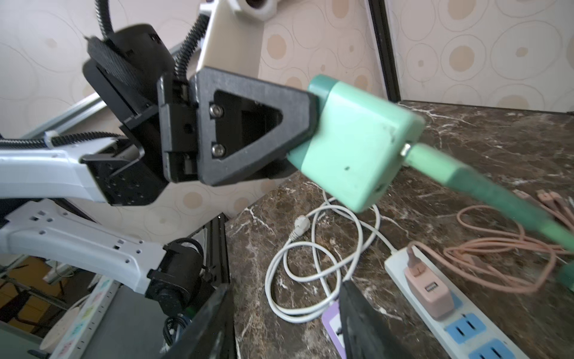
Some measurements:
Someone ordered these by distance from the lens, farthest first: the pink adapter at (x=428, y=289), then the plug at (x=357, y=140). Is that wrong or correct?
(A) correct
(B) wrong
(A)
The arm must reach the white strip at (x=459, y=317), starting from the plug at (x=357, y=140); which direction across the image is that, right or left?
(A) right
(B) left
(A)
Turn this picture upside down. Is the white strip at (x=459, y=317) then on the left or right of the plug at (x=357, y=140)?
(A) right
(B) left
(B)
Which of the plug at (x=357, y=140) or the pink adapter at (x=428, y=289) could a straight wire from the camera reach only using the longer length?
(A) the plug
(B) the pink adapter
(B)
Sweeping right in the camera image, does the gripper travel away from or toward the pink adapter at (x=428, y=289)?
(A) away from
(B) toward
(B)
